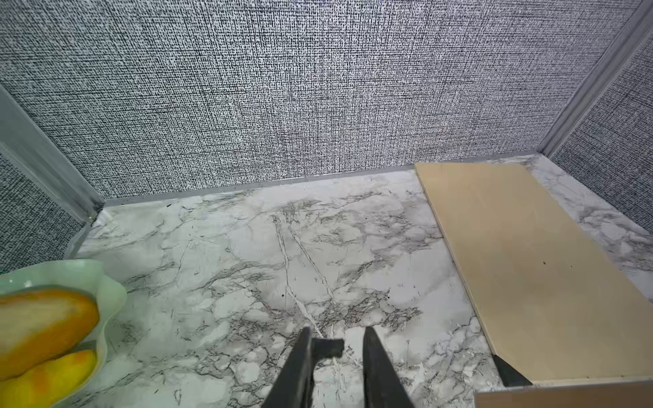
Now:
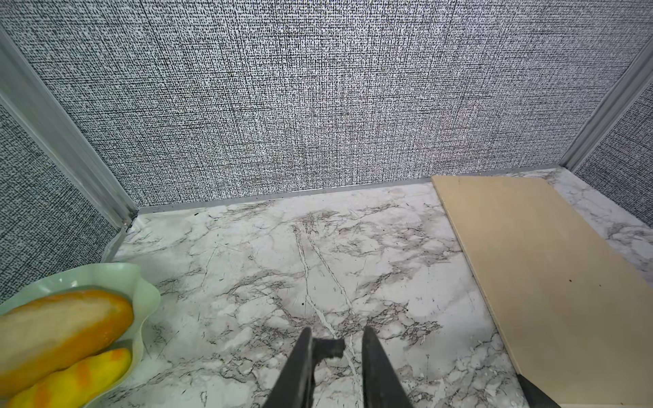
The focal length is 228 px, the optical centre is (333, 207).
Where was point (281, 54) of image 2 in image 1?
[253, 31]
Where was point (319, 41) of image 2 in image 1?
[295, 18]
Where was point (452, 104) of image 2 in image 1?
[434, 89]
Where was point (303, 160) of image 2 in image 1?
[283, 147]
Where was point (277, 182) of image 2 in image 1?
[256, 170]
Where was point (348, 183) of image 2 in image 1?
[330, 171]
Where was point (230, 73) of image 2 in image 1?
[197, 52]
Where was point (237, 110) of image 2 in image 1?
[208, 93]
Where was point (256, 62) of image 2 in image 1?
[226, 40]
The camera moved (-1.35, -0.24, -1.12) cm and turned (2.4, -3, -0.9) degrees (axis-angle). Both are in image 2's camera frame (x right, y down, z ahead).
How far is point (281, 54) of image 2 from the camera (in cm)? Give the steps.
Match in image 1: (253, 31)
Lens distortion: small, but non-square pixels can throw off triangulation
Estimated depth ≈ 39.3 cm
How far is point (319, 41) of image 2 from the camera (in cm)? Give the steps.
Match in image 1: (295, 18)
Lens distortion: small, but non-square pixels can throw off triangulation
Estimated depth ≈ 39.1 cm
